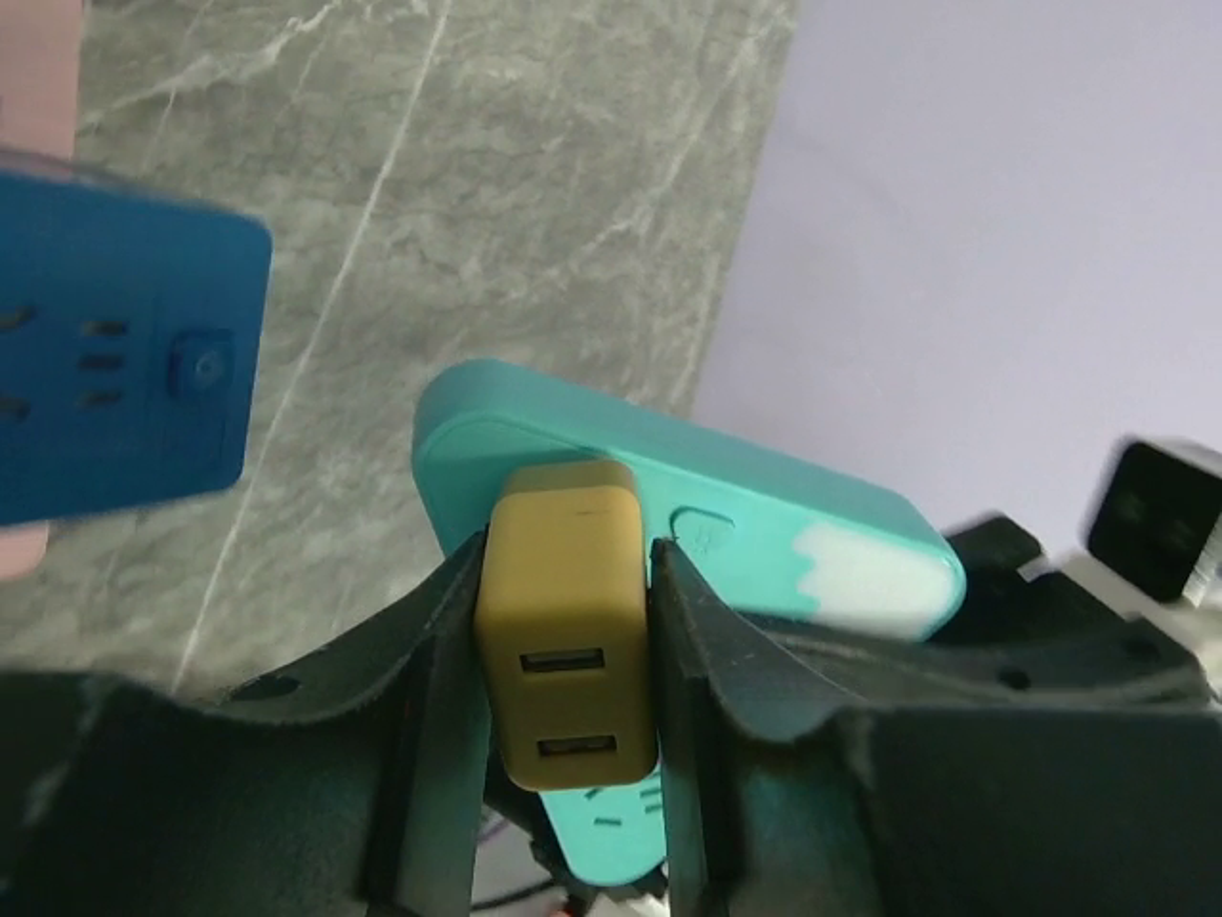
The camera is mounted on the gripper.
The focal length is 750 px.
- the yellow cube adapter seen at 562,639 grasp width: 1.0 in.
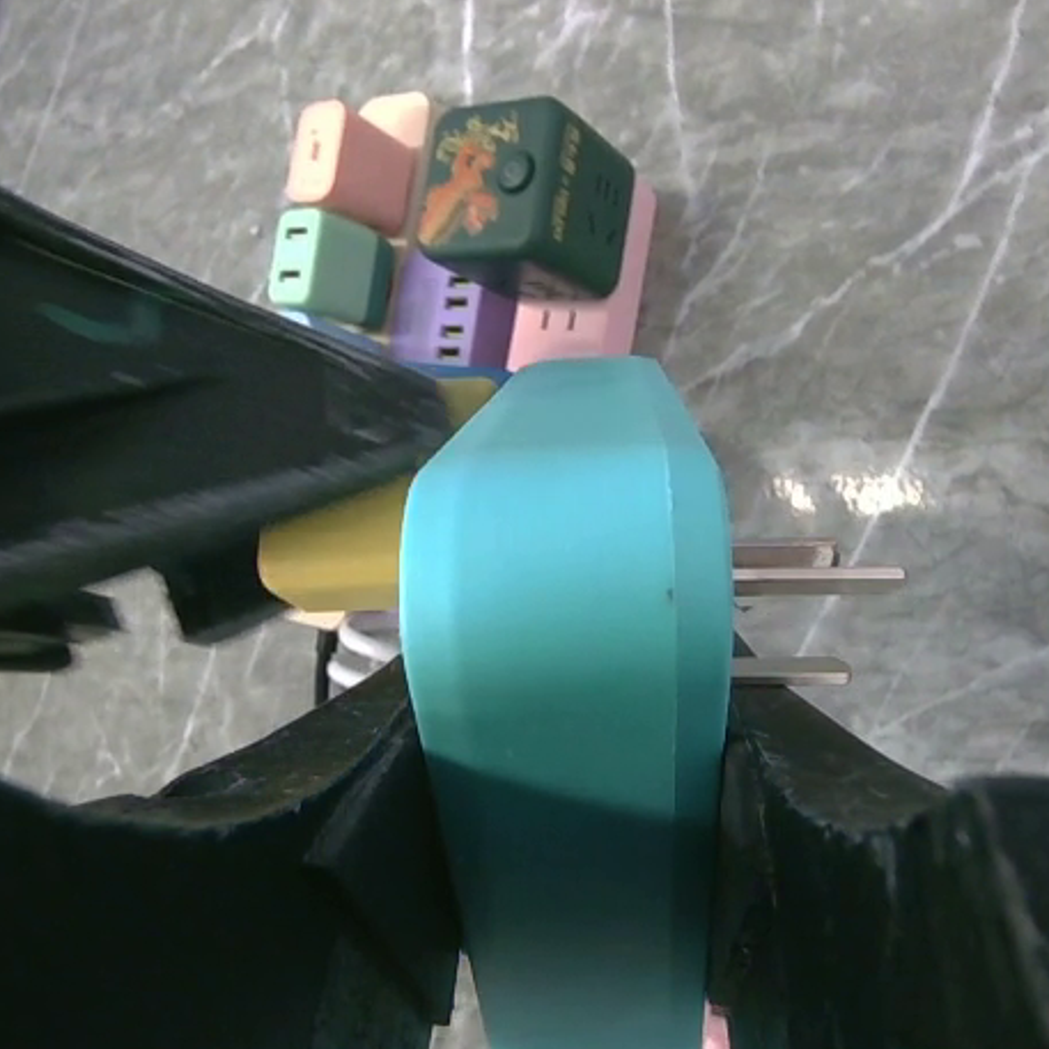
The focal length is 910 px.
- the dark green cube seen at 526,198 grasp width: 2.9 in.
